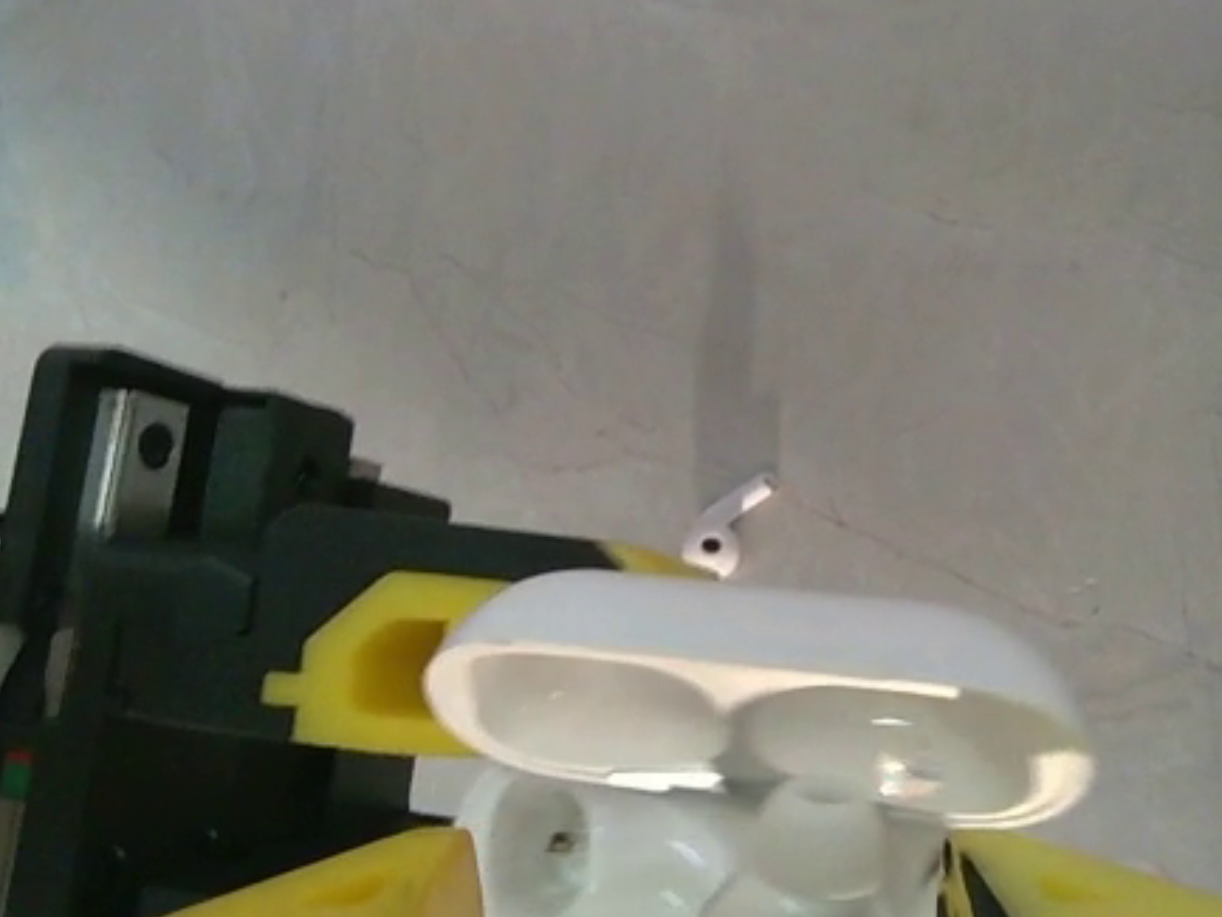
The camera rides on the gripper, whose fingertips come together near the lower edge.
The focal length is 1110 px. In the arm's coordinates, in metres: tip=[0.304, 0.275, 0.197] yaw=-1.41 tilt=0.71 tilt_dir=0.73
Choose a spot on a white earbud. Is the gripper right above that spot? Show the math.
White earbud: at (814, 904)
Where the gripper would land: (773, 851)
Offset right in the picture ≈ 0.004 m
Offset up in the picture ≈ -0.005 m
Picture right, in the arm's axes = (cos(yaw), sin(yaw)) = (cos(-1.41), sin(-1.41)) = (0.160, -0.987)
Picture up, in the arm's axes = (-sin(yaw), cos(yaw)) = (0.987, 0.160)
Move = offset right × picture right + offset up × picture up = 0.004 × (0.160, -0.987) + (-0.005) × (0.987, 0.160) = (-0.004, -0.005) m
Target = tip + move = (0.304, 0.275) + (-0.004, -0.005) = (0.300, 0.270) m
Distance to move = √((-0.004)² + (-0.005)²) = 0.006 m
Lined up (within 0.02 m)? 0.006 < 0.02, so yes
